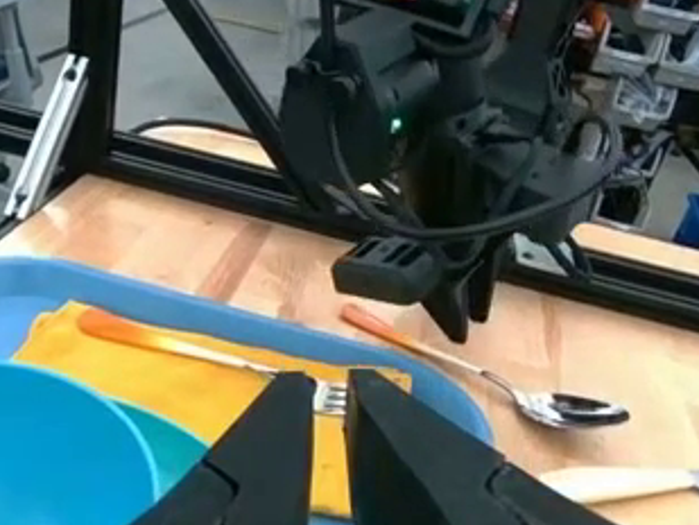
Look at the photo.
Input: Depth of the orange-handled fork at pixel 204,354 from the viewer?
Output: 44.7 cm
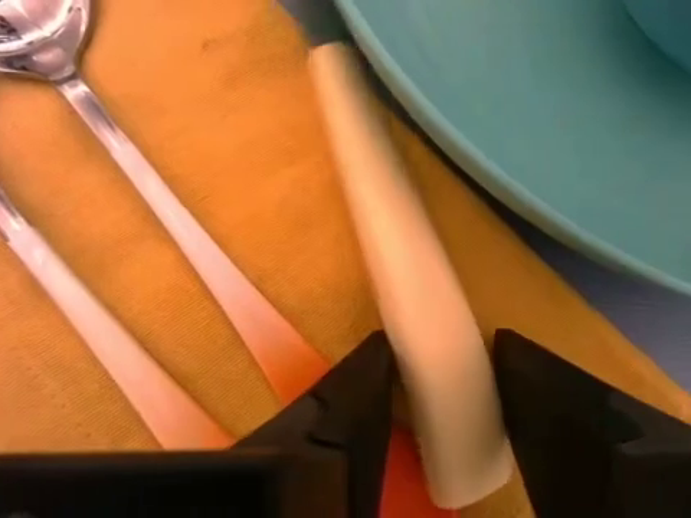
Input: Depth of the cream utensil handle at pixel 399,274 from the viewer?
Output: 9.8 cm
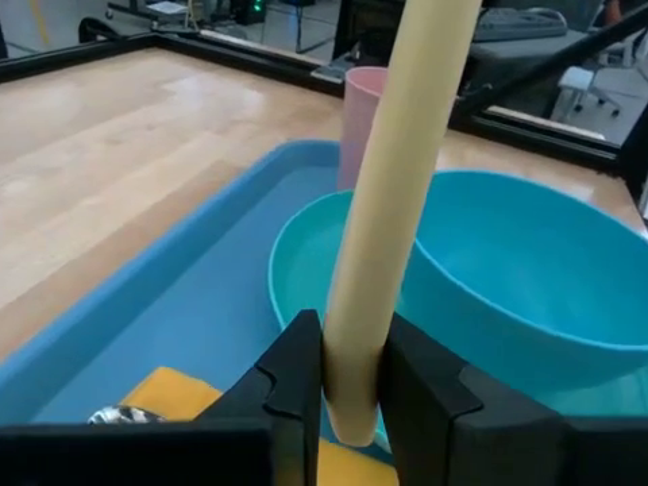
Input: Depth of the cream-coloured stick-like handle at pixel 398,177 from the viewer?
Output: 7.9 cm
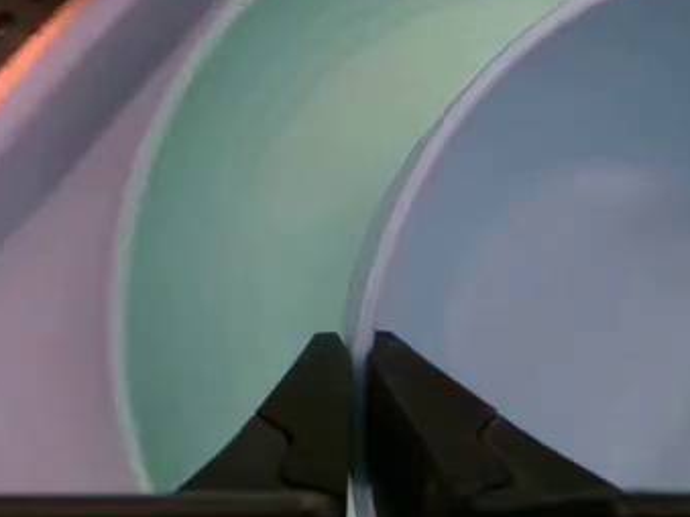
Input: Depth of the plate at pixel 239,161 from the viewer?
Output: 18.0 cm
